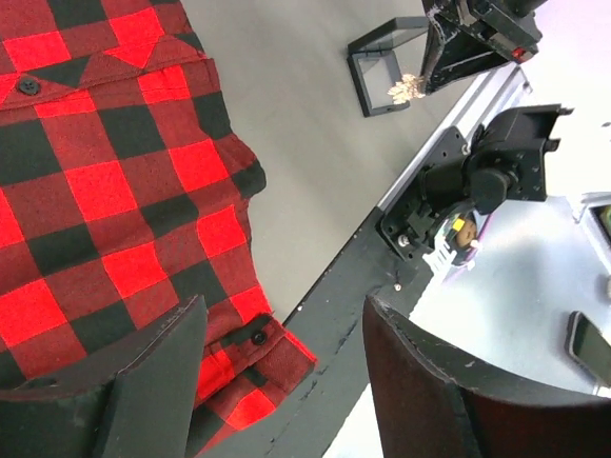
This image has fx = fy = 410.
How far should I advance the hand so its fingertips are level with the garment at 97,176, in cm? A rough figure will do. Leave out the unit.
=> 16
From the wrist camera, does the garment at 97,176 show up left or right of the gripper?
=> left
